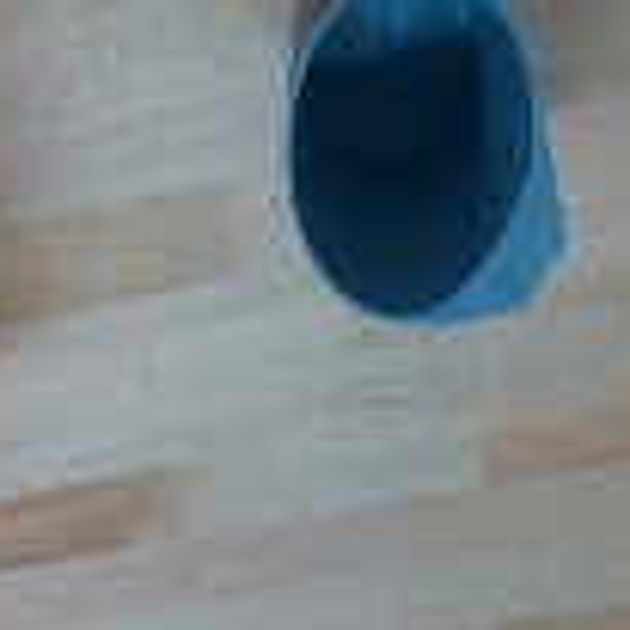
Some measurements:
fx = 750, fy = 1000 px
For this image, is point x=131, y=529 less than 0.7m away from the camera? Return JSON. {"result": true}
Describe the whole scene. A blue, cup-like container with a dark interior sits near the top of the view, its open end facing the camera. Below and around it is a pale wooden surface made of strips in slightly different shades. The picture is rather blurry.
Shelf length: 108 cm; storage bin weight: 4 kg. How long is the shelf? The shelf is 108 cm long.
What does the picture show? It shows an open blue cup-like container on a light wooden surface.
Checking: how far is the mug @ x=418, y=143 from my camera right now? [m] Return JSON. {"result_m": 0.34}
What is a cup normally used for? A cup is normally used for holding drinks.
